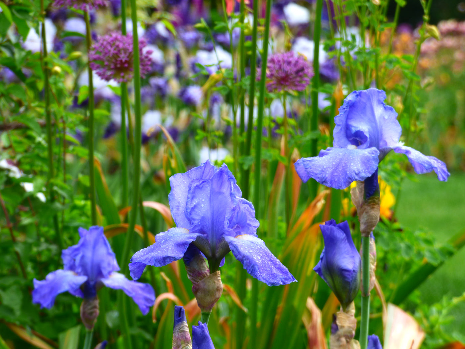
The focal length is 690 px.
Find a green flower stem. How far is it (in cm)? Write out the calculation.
Position in the image: (91, 120)
Edge pixels: (86, 10), (93, 224)
Apparent span = sqrt((93 - 86)**2 + (224 - 10)**2) = 214 px
Physical span ~ 27.1 cm
Depth = focal length * physical span / apparent span = 690 * 27.1 / 214 = 87.4 cm
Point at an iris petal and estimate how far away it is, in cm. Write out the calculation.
Position in the image: (339, 166)
Edge pixels: (297, 171), (377, 161)
Apparent span = sqrt((377 - 297)**2 + (171 - 161)**2) = 81 px
Physical span ~ 6.5 cm
Depth = focal length * physical span / apparent span = 690 * 6.5 / 81 = 55.4 cm
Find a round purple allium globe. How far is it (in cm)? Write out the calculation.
Position in the image: (118, 58)
Edge pixels: (89, 54), (151, 61)
Apparent span = sqrt((151 - 89)**2 + (61 - 54)**2) = 62 px
Physical span ~ 7.8 cm
Depth = focal length * physical span / apparent span = 690 * 7.8 / 62 = 86.8 cm
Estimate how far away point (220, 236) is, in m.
0.536
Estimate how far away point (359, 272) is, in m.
0.592
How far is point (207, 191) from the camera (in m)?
0.534
